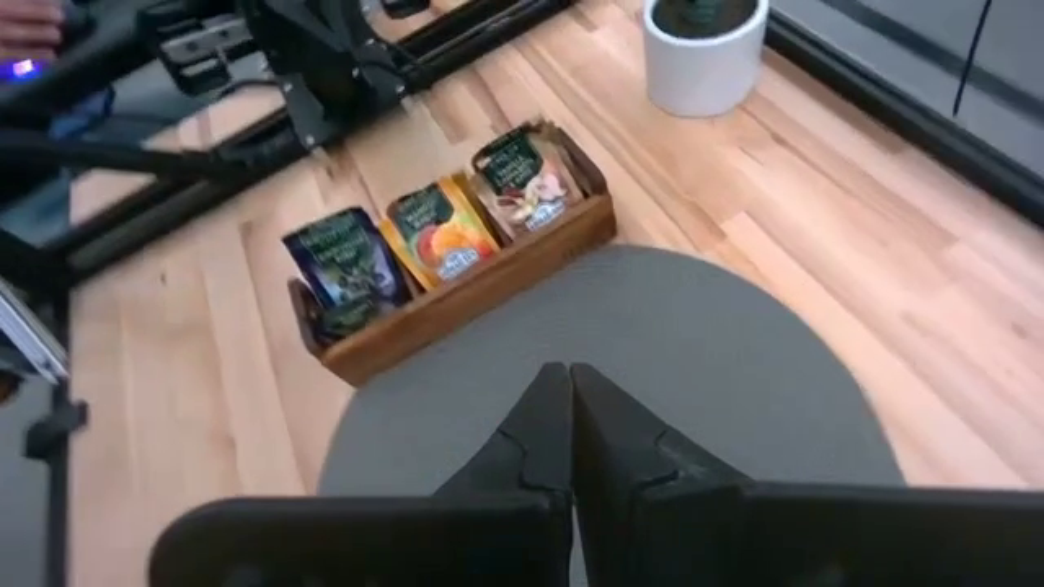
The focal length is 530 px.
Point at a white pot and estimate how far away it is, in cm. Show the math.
Pixel: (702, 70)
Opposite edges: (646, 58), (760, 58)
Span in the image = 760 - 646 = 114 px
True span ≈ 9.3 cm
Depth = focal length · true span / span in the image = 530 · 9.3 / 114 = 43.2 cm
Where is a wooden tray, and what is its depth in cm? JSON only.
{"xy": [444, 308], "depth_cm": 39.7}
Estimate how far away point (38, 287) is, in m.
0.540
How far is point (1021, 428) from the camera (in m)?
0.300
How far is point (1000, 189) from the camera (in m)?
0.360
